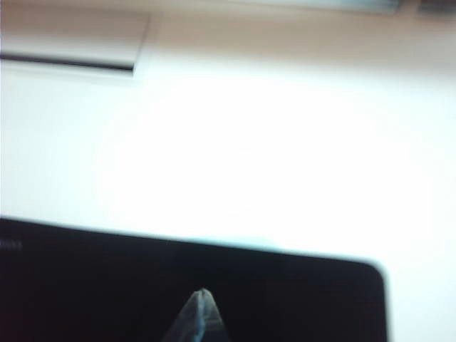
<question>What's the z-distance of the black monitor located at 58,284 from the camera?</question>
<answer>Around 25.9 cm</answer>
